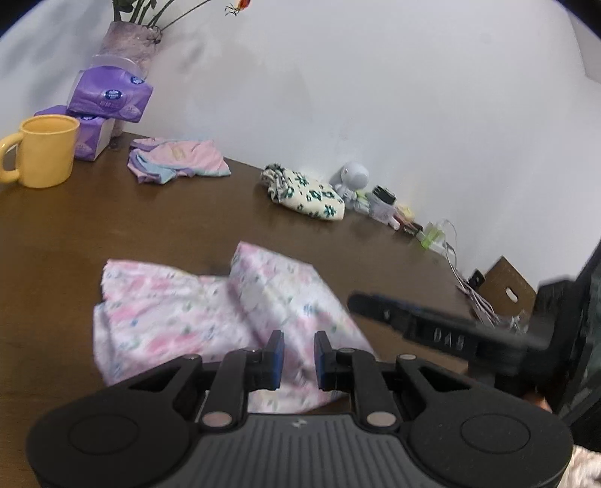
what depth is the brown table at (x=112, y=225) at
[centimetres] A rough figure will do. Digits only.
27
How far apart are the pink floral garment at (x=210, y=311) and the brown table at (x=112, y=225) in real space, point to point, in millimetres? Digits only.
177
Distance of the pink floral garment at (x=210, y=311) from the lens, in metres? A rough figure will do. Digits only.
0.21
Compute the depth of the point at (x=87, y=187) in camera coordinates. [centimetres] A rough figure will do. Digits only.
29
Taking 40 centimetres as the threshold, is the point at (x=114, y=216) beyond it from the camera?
no
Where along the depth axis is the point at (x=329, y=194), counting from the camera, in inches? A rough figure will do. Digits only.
25
